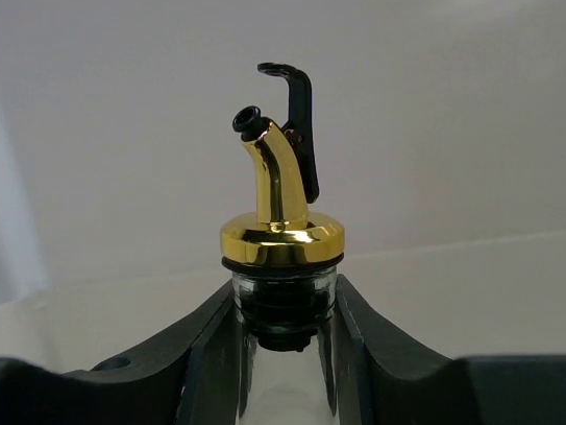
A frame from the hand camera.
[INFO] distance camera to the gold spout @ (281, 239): 10.5 cm
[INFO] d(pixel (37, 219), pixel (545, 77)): 64.6 cm
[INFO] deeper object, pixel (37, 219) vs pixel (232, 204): Pixel (37, 219)
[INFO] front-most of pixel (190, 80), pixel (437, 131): Pixel (437, 131)
